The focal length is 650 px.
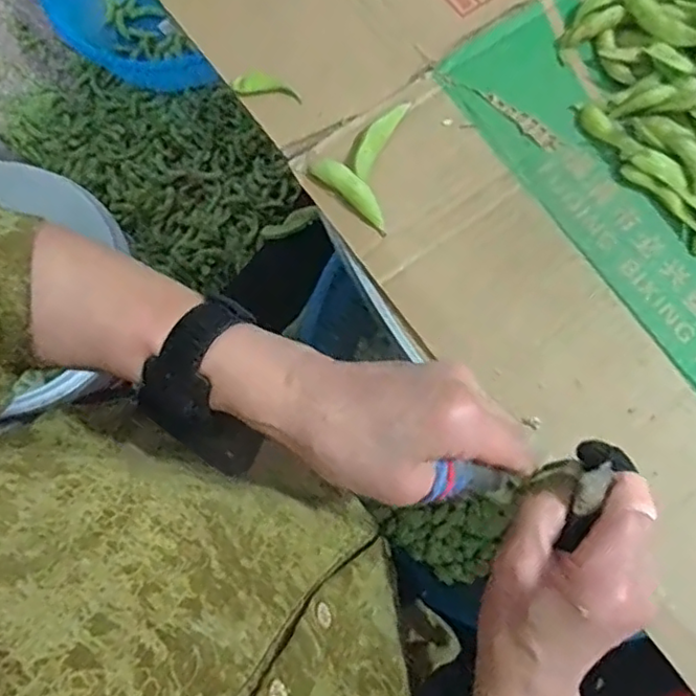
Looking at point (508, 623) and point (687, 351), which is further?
point (687, 351)

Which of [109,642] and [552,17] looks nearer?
[109,642]

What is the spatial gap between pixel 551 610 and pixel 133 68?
1265mm

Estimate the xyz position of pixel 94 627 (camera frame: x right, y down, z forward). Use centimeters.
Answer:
(-8.0, 8.9, 20.5)

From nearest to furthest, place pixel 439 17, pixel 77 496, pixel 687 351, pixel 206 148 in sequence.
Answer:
pixel 77 496 → pixel 687 351 → pixel 439 17 → pixel 206 148

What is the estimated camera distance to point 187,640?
228mm

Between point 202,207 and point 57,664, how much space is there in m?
0.993

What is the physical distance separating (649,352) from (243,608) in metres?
0.281

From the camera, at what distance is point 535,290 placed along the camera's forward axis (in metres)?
0.397

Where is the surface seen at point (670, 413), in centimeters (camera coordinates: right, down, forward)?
(19.2, 3.9, 38.7)

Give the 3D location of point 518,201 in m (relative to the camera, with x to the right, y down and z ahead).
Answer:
(0.109, -0.093, 0.414)

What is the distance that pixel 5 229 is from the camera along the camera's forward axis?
31.4 centimetres

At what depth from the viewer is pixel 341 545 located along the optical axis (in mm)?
361

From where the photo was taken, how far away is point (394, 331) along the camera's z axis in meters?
0.400

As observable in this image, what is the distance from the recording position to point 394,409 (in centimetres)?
29.0

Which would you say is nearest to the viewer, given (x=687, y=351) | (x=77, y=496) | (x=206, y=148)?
(x=77, y=496)

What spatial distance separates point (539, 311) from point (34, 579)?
0.993 feet

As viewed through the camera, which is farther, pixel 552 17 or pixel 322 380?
pixel 552 17

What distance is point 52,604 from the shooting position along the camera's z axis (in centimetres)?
20.0

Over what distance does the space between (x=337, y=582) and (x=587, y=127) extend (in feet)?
1.061

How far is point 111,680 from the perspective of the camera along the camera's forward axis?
0.196 meters

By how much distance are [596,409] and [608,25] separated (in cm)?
25.1

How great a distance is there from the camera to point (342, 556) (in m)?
0.358
